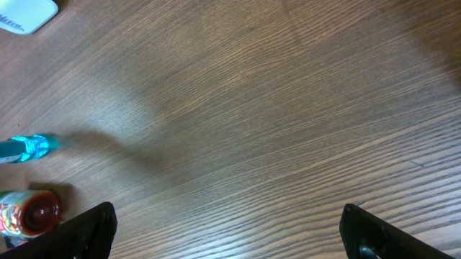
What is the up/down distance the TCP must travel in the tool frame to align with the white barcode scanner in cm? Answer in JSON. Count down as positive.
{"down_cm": -8.3}
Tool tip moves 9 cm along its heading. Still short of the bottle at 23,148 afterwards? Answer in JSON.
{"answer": true}
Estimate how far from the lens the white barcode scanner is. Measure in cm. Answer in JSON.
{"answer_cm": 32.7}
